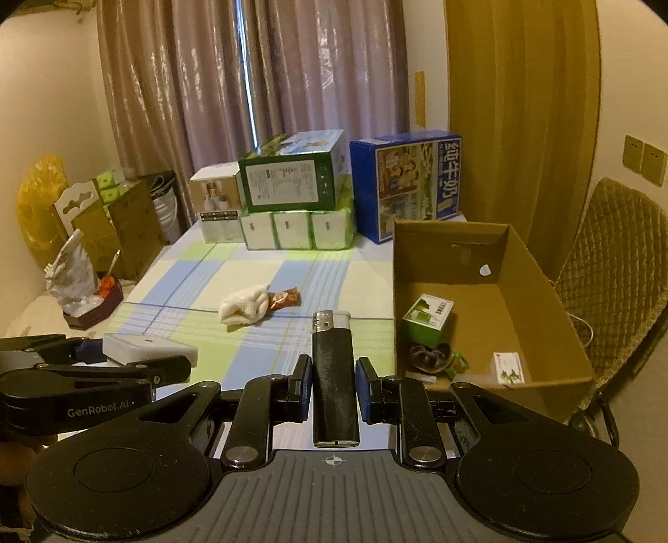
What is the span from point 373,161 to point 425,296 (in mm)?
292

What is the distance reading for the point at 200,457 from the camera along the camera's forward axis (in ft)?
0.17

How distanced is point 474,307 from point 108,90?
88.79 inches

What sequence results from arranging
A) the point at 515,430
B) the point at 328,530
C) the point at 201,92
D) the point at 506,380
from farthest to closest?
the point at 201,92
the point at 506,380
the point at 515,430
the point at 328,530

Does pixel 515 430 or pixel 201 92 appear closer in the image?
pixel 515 430

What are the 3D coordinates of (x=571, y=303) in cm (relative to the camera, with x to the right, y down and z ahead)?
(72.1, 4.5, 74.7)

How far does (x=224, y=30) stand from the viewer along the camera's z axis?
1131 mm

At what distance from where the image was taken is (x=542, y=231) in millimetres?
834

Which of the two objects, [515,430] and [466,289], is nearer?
[515,430]

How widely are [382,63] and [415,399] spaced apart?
162.3 centimetres

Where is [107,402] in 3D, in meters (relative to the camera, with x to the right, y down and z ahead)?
(-0.104, 0.052, 0.108)

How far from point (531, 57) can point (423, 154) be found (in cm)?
45.6

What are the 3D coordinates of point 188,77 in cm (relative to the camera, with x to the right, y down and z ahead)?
(-80.2, -116.1, 128.7)

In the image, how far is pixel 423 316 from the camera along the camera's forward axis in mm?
424

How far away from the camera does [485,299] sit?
51.9 centimetres

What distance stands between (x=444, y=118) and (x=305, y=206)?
0.47m

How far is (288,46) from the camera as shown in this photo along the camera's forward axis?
1.20 m

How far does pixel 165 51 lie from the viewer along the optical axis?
1158mm

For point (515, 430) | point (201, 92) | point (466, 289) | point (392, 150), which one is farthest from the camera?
point (201, 92)

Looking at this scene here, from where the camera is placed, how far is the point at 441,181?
70.0 centimetres

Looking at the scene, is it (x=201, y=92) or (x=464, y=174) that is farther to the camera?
(x=201, y=92)

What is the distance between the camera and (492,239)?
491mm

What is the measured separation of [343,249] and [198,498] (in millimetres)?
664
